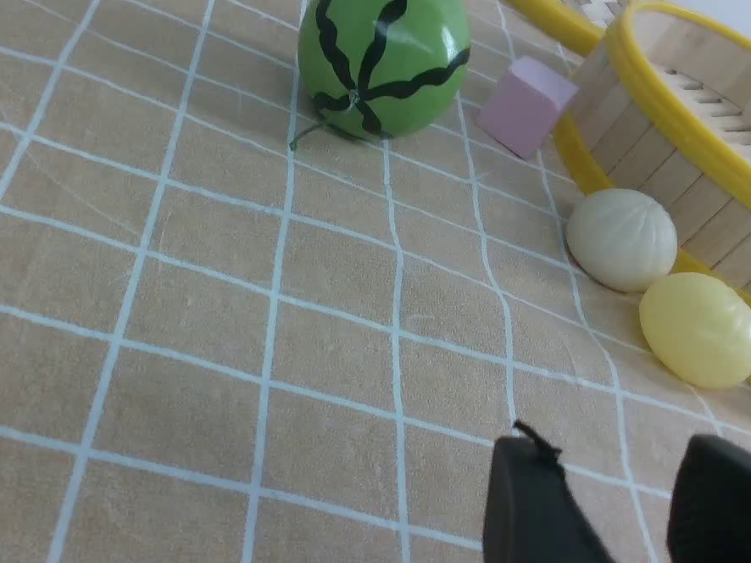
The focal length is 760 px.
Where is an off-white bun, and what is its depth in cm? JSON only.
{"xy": [620, 239], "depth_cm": 34.6}
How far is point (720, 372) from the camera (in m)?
0.330
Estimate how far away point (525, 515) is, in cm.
9.4
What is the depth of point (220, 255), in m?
0.269
